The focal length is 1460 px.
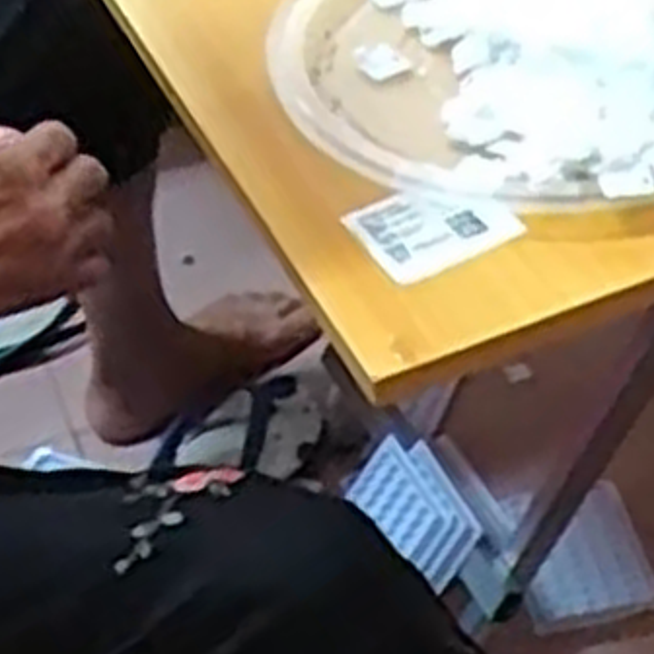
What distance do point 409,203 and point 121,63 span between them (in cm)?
37.1

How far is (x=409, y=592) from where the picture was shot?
60.3 cm

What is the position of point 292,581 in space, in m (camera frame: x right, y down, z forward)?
(-0.014, 0.102, 0.581)

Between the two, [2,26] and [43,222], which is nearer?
[43,222]

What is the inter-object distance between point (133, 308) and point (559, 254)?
2.227ft

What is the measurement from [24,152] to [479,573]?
0.475 meters

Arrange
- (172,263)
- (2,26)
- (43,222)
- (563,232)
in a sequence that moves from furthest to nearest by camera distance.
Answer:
(172,263) → (2,26) → (43,222) → (563,232)

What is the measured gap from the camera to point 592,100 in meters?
0.597

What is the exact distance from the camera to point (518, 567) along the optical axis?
98.2 centimetres

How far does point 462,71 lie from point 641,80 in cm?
9.6

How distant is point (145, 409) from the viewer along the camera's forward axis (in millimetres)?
1250

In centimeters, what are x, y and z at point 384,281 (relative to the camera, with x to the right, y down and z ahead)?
(2.2, -1.7, 56.3)

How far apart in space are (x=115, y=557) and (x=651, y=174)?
26.4 centimetres

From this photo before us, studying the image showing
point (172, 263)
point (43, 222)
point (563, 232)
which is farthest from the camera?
point (172, 263)

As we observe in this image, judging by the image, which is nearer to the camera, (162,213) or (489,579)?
(489,579)

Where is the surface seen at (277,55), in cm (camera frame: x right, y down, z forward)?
(-2.2, -12.2, 66.8)

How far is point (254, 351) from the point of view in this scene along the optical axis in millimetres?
1255

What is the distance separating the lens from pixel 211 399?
125.7 cm

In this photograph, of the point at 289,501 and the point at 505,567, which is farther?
the point at 505,567

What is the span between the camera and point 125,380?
4.083 ft

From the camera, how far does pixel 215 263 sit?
4.492 ft

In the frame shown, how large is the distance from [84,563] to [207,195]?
0.823m

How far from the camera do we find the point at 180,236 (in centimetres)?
138.6
